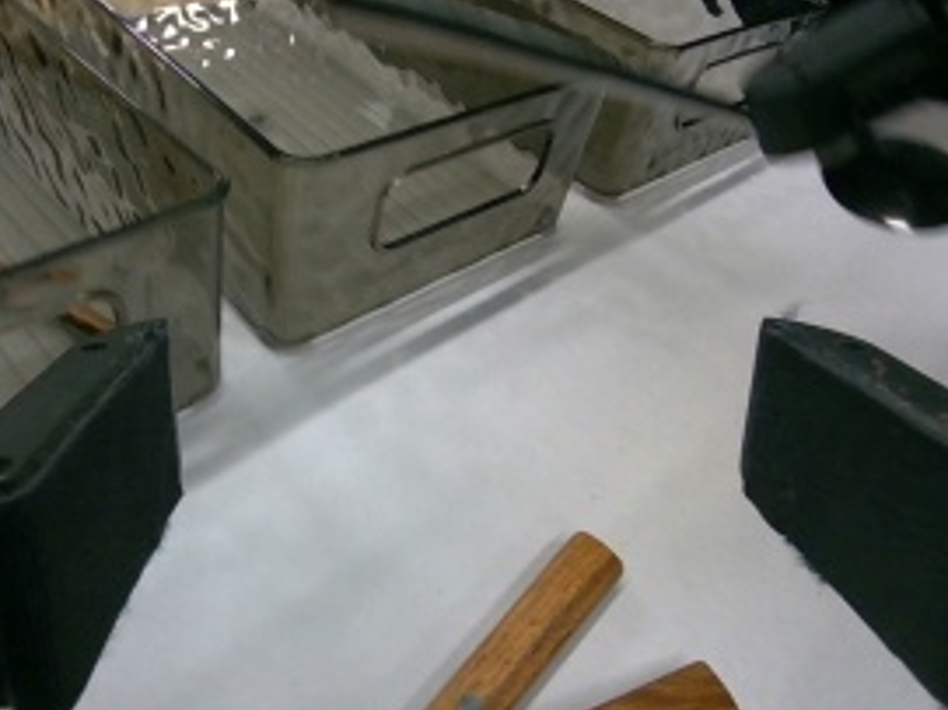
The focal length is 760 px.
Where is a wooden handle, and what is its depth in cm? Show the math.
Location: (491, 683)
Endpoints: (499, 625), (547, 665)
Span in the image = sqrt((547 - 499)^2 + (665 - 625)^2) = 62 px
True span ≈ 1.5 cm
Distance = focal length * true span / span in the image = 760 * 1.5 / 62 = 18.4 cm
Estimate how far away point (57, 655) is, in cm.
6.8
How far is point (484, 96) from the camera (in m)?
0.350
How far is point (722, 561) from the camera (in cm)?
22.2
